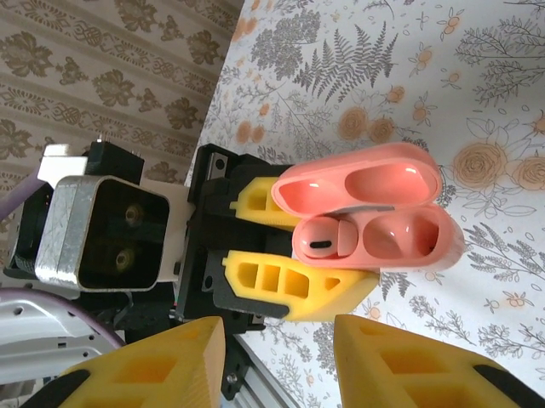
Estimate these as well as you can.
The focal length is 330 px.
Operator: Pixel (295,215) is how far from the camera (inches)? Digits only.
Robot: 5.2
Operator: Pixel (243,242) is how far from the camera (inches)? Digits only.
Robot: 7.0
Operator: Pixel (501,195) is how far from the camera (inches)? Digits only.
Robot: 10.4
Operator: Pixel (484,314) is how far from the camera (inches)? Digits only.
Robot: 10.2
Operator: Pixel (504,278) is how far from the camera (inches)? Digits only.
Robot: 10.0
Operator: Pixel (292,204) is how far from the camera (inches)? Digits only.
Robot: 5.1
